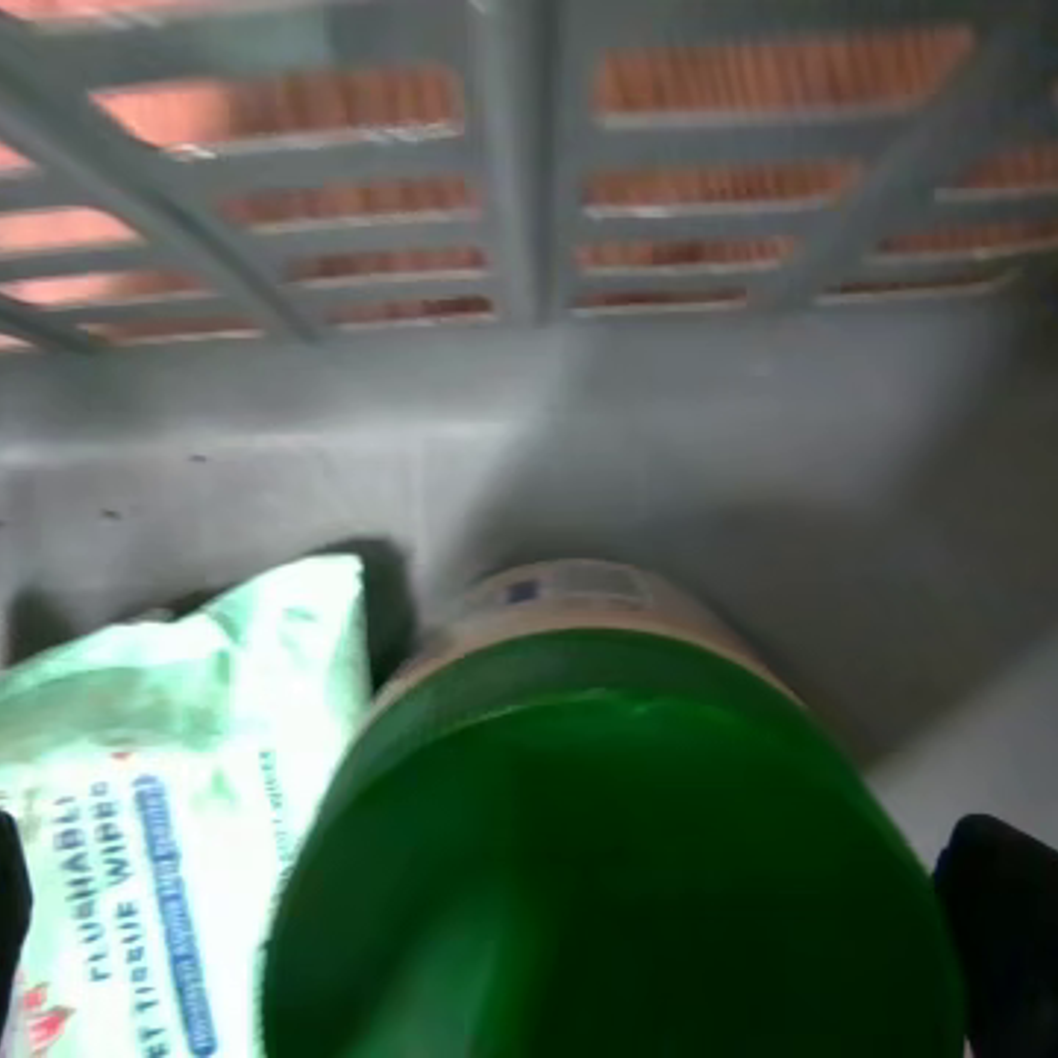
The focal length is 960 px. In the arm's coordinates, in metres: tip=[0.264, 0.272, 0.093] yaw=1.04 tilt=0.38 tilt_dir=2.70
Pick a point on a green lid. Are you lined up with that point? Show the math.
Green lid: at (612, 877)
Where the gripper would land: (461, 868)
Gap right in the picture ≈ 0.013 m
Gap up in the picture ≈ 0.008 m
Picture right, in the arm's axes = (cos(yaw), sin(yaw)) = (cos(1.04), sin(1.04)) = (0.506, 0.862)
Picture up, in the arm's axes = (-sin(yaw), cos(yaw)) = (-0.862, 0.506)
Move = gap right × picture right + gap up × picture up = 0.013 × (0.506, 0.862) + 0.008 × (-0.862, 0.506) = (0.000, 0.015) m
Goal = tip + move = (0.264, 0.272) + (0.000, 0.015) = (0.264, 0.287) m
Length of the move = √(0.000² + 0.015²) = 0.015 m
Lined up (within 0.02 m)? 0.015 < 0.02, so yes
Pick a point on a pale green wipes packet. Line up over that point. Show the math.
Pale green wipes packet: at (154, 739)
Where the gripper would land: (461, 868)
Gap right in the picture ≈ -0.048 m
Gap up in the picture ≈ -0.003 m
Picture right, in the arm's axes = (cos(yaw), sin(yaw)) = (cos(1.04), sin(1.04)) = (0.506, 0.862)
Picture up, in the arm's axes = (-sin(yaw), cos(yaw)) = (-0.862, 0.506)
Move = gap right × picture right + gap up × picture up = -0.048 × (0.506, 0.862) + (-0.003) × (-0.862, 0.506) = (-0.022, -0.043) m
Goal = tip + move = (0.264, 0.272) + (-0.022, -0.043) = (0.242, 0.229) m
Length of the move = √((-0.022)² + (-0.043)²) = 0.048 m
Lined up before the move (within 0.02 m)? 0.048 ≥ 0.02, so no
